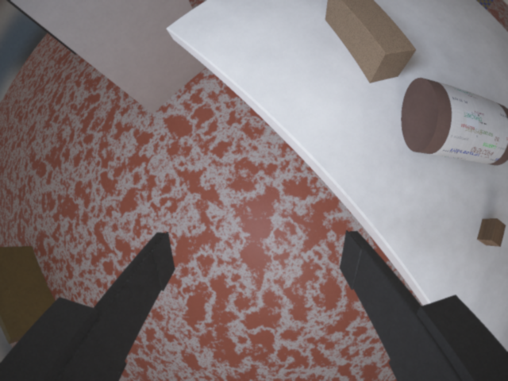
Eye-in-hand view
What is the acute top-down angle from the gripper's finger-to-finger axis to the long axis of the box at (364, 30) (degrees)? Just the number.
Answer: 71
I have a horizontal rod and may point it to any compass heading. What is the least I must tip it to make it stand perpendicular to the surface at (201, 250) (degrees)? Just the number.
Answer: 90
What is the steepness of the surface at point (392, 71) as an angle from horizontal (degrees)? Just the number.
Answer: 90
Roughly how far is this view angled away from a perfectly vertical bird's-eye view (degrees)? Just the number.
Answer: 11
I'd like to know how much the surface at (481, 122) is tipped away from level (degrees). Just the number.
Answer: 19
